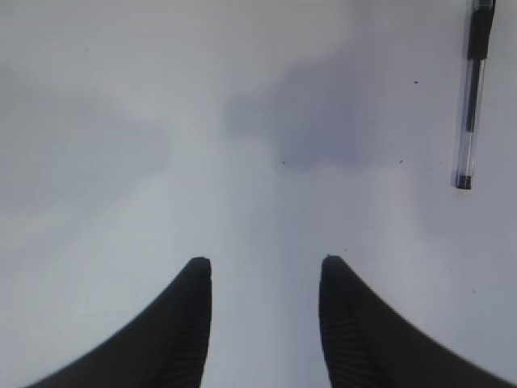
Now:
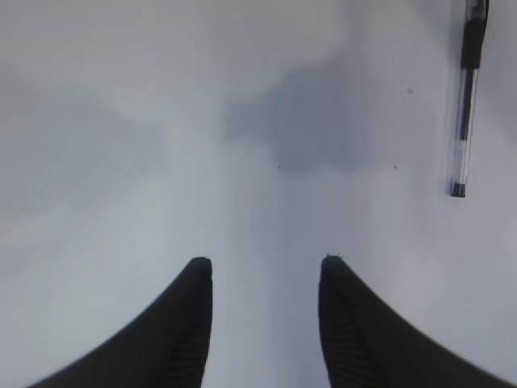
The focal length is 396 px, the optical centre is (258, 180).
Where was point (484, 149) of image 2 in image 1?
[490, 140]
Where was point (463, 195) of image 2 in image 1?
[469, 187]
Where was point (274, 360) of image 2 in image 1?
[278, 353]
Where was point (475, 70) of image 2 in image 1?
[482, 61]
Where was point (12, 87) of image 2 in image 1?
[15, 80]
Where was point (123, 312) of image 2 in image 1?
[127, 304]
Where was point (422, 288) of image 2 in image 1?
[427, 281]
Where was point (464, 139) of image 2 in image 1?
[471, 130]
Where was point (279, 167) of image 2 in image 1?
[283, 160]
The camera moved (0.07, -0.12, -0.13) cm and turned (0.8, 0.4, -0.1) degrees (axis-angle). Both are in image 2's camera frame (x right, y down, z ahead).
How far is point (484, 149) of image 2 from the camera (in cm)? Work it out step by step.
Match in image 1: (490, 140)
Lens distortion: small
Without the rotation = (490, 140) rotated by (-0.8, -0.4, 0.1) degrees = (486, 146)
Disparity in y = 146 − 149 = -3 px, too small to triangulate
Estimated depth ≈ 26.8 cm
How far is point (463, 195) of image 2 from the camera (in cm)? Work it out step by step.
Match in image 1: (469, 187)
Lens distortion: small
Without the rotation = (469, 187) rotated by (-0.8, -0.4, 0.1) degrees = (466, 193)
Disparity in x = 466 − 463 = 3 px, too small to triangulate
Estimated depth ≈ 26.3 cm
